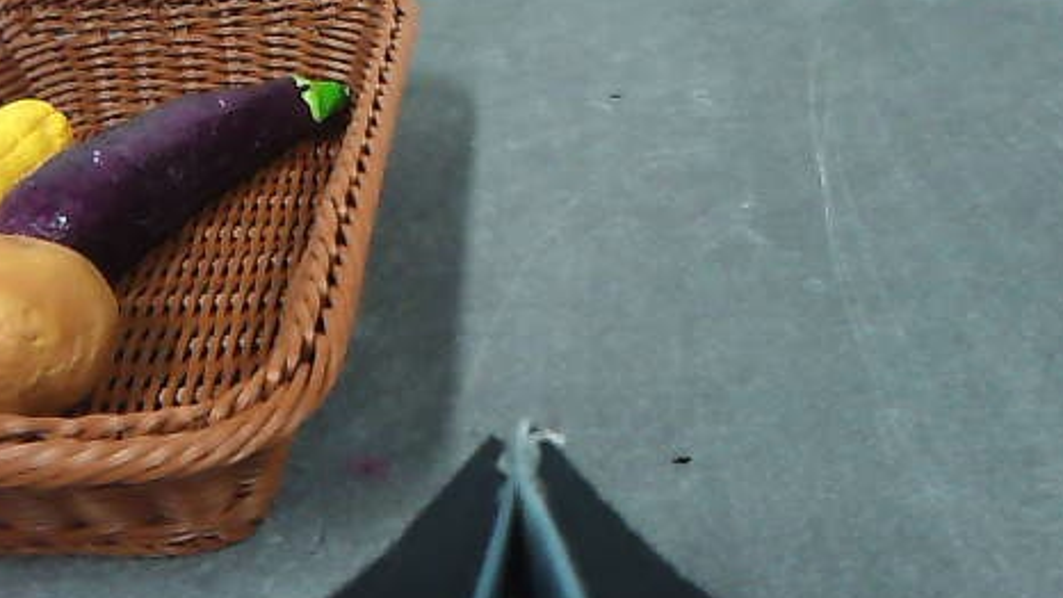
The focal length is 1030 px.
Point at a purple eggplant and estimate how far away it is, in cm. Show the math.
Position in the image: (124, 188)
Endpoints: (138, 116), (202, 208)
Size in the image = √((202 − 138)² + (208 − 116)²) = 112 px
Physical size ≈ 3.8 cm
Depth = focal length × physical size ÷ size in the image = 1030 × 3.8 ÷ 112 = 34.9 cm
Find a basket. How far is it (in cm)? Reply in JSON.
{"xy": [240, 309], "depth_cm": 33.8}
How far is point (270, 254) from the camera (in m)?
0.364
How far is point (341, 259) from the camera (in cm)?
27.5
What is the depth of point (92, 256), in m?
0.321
